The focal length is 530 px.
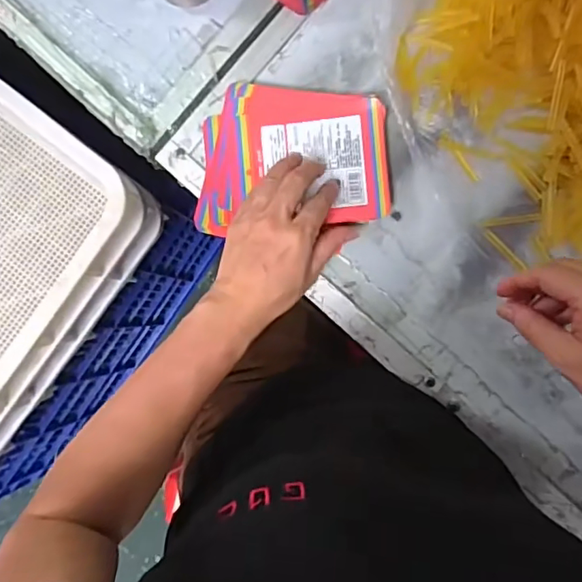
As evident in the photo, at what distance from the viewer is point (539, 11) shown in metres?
0.466

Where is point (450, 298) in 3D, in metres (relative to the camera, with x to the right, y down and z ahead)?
(0.149, 0.007, 0.493)

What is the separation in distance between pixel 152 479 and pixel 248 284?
16.8 centimetres

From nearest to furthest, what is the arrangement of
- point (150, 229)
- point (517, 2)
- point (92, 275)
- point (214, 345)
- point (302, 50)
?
point (214, 345), point (517, 2), point (302, 50), point (92, 275), point (150, 229)

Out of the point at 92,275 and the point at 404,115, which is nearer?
the point at 404,115

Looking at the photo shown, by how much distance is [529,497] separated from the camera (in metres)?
0.477

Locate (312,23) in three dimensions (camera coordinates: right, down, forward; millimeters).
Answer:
(20, -261, 515)

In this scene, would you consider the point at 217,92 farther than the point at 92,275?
No

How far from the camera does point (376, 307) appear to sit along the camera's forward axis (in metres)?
0.503

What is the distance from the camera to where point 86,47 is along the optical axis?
53.6 cm

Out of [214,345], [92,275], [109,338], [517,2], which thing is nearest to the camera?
[214,345]

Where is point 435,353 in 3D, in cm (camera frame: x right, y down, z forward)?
(13.5, 5.9, 49.3)

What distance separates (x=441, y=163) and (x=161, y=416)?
0.335 meters

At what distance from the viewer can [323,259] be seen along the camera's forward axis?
0.466 metres

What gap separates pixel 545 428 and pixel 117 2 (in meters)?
0.583

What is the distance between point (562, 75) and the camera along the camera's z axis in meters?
0.468

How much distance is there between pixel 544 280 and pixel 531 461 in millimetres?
205

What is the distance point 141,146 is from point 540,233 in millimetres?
392

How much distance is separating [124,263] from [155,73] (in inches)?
9.66

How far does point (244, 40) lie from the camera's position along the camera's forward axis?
20.56 inches

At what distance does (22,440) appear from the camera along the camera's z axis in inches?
34.13

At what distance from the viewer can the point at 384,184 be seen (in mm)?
480

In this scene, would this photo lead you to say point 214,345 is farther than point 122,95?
No
